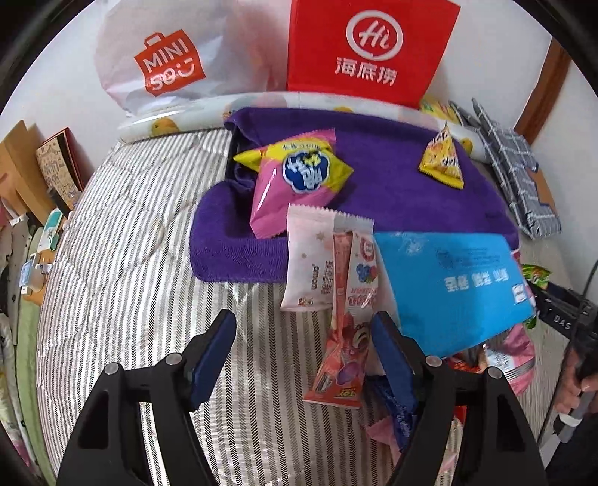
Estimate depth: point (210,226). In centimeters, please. About 14.8 centimeters.
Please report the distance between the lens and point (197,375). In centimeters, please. The depth is 6.6 centimeters.
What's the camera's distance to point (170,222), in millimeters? Around 193 millimeters.
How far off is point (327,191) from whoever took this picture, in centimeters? 17.9 centimeters or so.
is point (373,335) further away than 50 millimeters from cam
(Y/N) Y.
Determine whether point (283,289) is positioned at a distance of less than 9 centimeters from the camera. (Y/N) N.
